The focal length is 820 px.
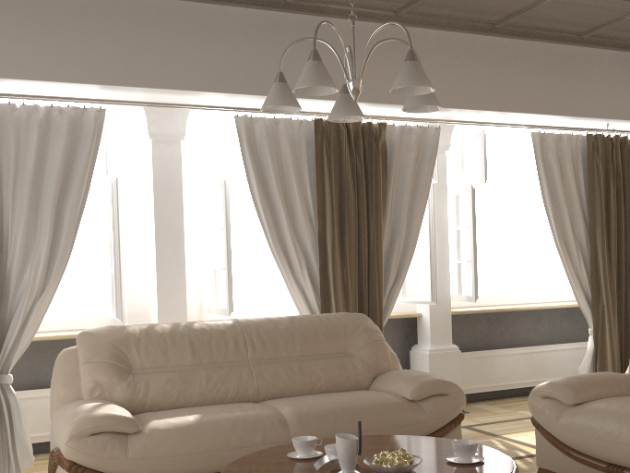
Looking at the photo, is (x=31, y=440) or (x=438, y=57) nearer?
(x=31, y=440)

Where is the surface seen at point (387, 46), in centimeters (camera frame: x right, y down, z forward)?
(51, -131, 573)

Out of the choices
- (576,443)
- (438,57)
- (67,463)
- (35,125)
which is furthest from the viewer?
(438,57)

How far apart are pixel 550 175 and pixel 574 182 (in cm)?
21

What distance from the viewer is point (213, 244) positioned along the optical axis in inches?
230

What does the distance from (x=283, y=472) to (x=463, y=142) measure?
418 centimetres

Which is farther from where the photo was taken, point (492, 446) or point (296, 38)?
point (296, 38)

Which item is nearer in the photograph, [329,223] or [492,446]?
[492,446]

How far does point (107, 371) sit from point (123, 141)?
2.15 m

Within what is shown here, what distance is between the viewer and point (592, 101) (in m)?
6.42

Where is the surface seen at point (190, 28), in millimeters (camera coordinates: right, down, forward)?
(-766, -1284, 5195)

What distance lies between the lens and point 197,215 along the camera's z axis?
618 cm

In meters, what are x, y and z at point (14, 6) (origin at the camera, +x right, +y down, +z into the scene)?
(-1.69, -1.30, 4.81)

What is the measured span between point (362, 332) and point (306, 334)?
36cm

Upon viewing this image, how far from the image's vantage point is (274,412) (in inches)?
161

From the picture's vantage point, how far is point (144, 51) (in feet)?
16.7

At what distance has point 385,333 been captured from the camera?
6613 millimetres

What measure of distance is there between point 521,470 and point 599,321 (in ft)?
7.79

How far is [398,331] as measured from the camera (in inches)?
262

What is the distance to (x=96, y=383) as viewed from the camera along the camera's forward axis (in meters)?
4.22

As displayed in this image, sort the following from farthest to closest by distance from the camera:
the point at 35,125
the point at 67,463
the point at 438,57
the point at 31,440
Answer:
1. the point at 438,57
2. the point at 31,440
3. the point at 35,125
4. the point at 67,463

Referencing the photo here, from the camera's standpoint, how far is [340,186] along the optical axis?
5659 millimetres

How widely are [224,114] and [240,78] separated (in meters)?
0.66
